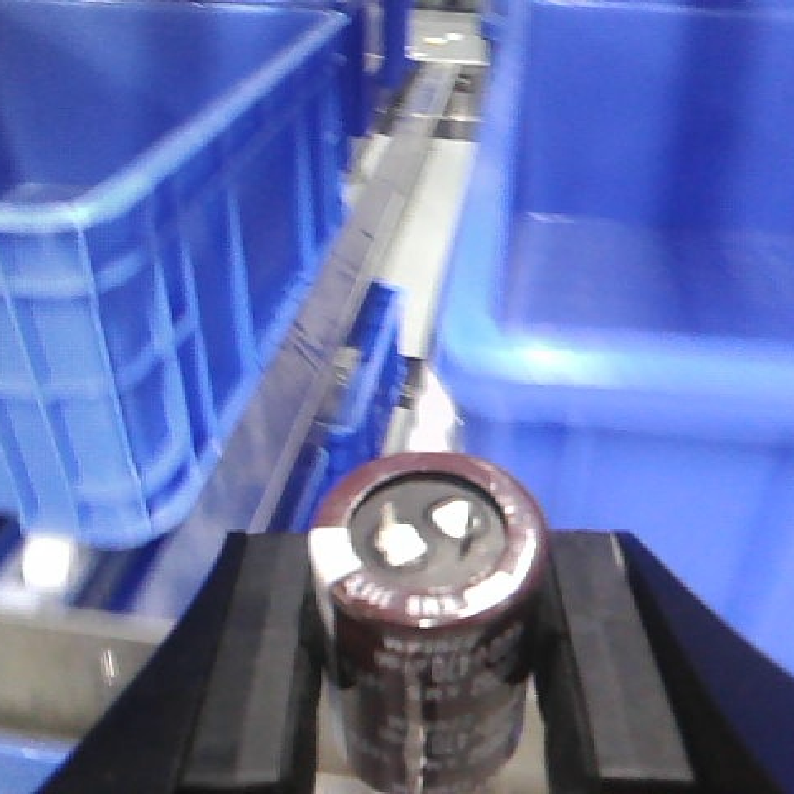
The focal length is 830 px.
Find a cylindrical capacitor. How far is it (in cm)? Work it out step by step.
Location: (425, 545)
Opposite edges: (325, 623), (531, 623)
Span in the image = 531 − 325 = 206 px
Physical span ≈ 2.4 cm
Depth = focal length × physical span ÷ span in the image = 830 × 2.4 ÷ 206 = 9.7 cm
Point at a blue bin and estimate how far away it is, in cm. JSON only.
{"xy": [698, 330], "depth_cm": 55.8}
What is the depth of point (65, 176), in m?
0.734
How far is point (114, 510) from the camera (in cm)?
37.1
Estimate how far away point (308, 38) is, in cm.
53.2
